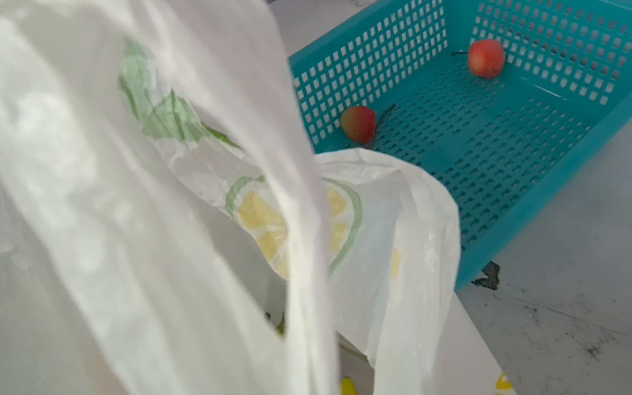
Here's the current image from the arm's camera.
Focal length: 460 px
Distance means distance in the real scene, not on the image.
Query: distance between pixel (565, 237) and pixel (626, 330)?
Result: 0.080 m
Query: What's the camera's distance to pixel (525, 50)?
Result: 0.516 m
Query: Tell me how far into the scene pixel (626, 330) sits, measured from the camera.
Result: 0.368 m
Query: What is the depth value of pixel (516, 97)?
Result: 0.520 m
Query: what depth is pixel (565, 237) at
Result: 0.418 m
